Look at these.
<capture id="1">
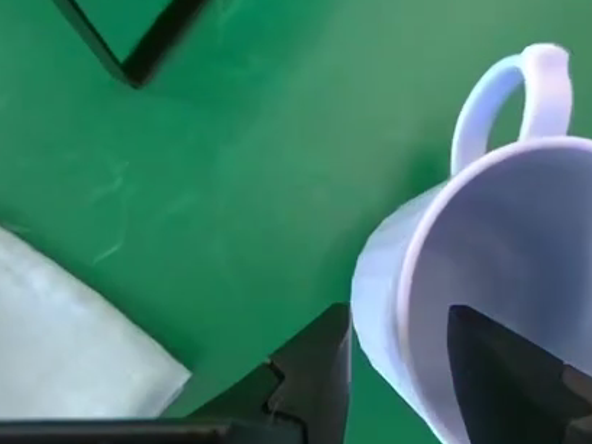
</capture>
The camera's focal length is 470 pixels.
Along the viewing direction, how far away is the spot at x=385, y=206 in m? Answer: 0.221 m
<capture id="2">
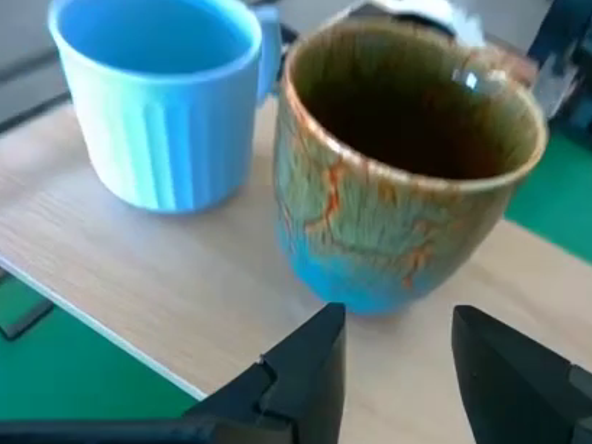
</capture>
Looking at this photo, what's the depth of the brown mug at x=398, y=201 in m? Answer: 0.146 m
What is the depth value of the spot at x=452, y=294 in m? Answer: 0.256 m
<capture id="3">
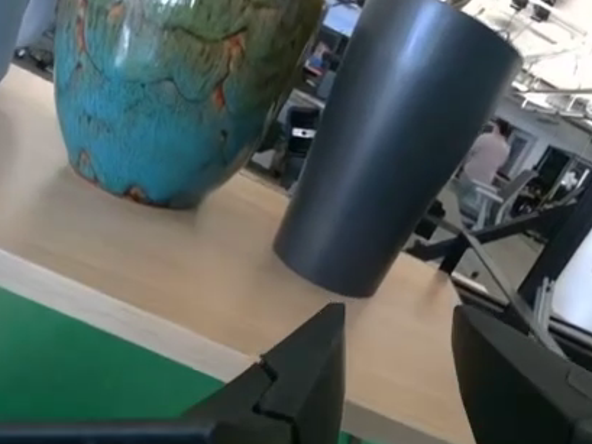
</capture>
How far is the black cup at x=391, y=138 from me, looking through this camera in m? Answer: 0.203 m
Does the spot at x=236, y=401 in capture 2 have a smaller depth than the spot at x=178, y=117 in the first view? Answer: yes
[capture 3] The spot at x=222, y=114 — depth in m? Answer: 0.221 m
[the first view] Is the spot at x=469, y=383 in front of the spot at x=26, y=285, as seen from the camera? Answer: yes
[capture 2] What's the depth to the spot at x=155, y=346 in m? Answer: 0.219 m
